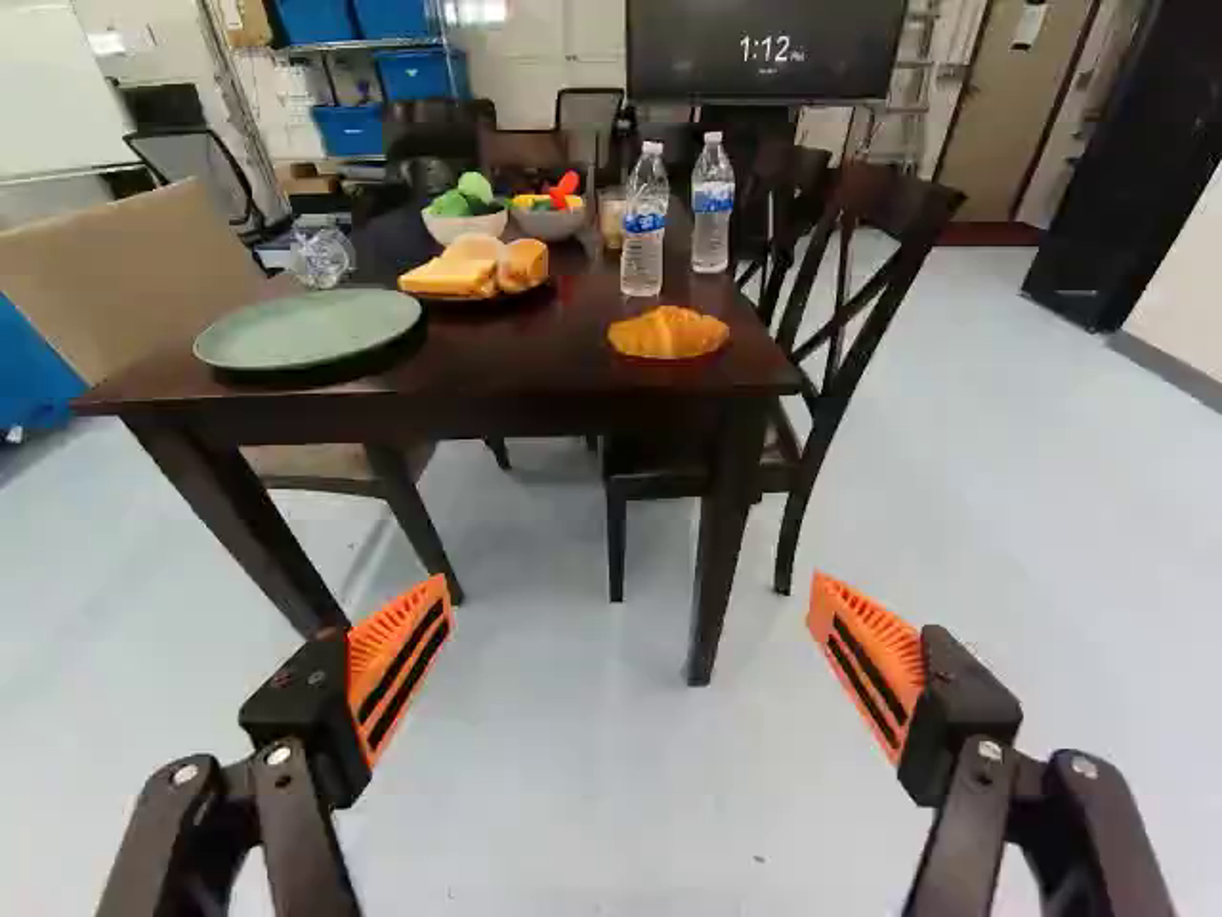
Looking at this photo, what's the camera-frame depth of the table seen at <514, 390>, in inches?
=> That's 19.2 in.
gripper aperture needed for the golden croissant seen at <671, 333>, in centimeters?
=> I'd say 6.2 cm.
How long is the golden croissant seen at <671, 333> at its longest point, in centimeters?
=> It's about 14.5 cm long.
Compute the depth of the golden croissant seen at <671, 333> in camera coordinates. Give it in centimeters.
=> Approximately 51.3 cm.
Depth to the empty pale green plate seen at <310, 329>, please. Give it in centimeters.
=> Maybe 59.0 cm.
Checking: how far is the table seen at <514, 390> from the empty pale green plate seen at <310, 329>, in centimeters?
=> 32.5 cm
